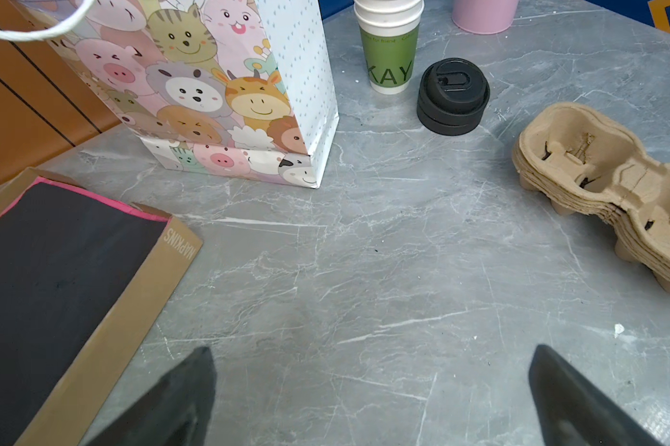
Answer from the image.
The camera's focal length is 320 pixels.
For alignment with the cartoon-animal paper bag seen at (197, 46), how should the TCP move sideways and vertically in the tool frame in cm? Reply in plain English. 13.6 cm left and 6.2 cm up, roughly.
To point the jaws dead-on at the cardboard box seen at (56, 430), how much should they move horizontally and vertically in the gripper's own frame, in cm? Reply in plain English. It's 24.0 cm left and 17.9 cm down in the gripper's frame.
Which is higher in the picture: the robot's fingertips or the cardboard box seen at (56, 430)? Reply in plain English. In the picture, the robot's fingertips appear higher than the cardboard box seen at (56, 430).
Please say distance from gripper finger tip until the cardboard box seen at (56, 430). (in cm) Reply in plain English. 30.9 cm in a straight line.
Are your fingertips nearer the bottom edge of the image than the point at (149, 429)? No.
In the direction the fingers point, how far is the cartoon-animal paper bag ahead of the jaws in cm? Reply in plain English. Around 20.4 cm forward.
